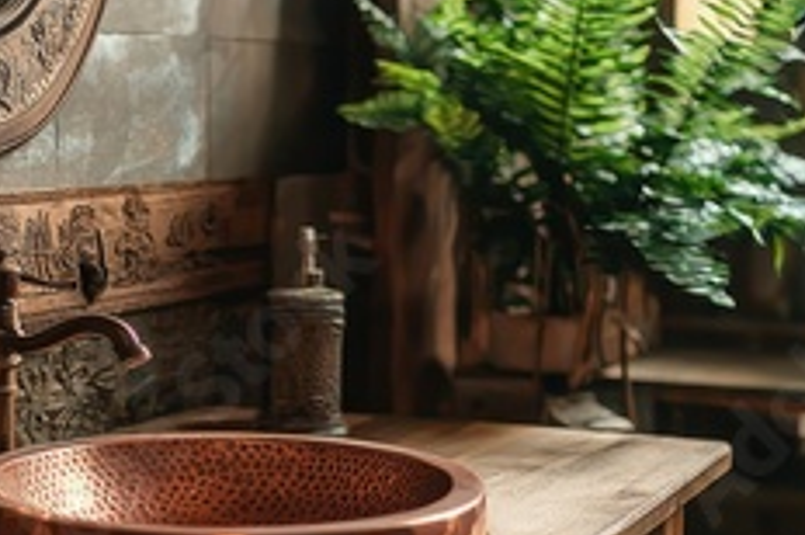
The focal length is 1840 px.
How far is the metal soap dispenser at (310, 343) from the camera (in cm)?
239.1
